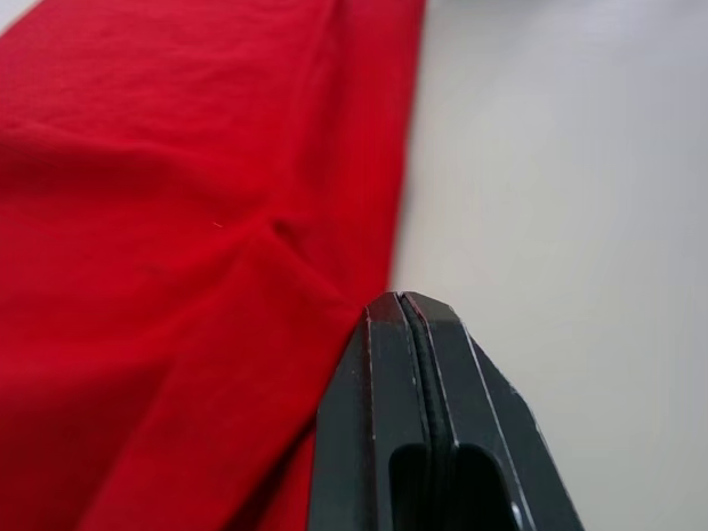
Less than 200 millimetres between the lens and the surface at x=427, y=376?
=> Yes.
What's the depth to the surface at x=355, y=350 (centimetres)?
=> In this image, the depth of the surface at x=355, y=350 is roughly 7.2 centimetres.
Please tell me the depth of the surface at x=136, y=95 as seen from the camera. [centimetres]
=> Relative to the camera, the surface at x=136, y=95 sits at a depth of 18.3 centimetres.
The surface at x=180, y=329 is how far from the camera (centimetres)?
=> The z-distance from the camera to the surface at x=180, y=329 is 9.8 centimetres.
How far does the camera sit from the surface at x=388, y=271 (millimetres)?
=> The distance from the camera to the surface at x=388, y=271 is 109 millimetres.
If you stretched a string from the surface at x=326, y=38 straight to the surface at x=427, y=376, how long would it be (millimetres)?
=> The direct distance between the surface at x=326, y=38 and the surface at x=427, y=376 works out to 166 millimetres.
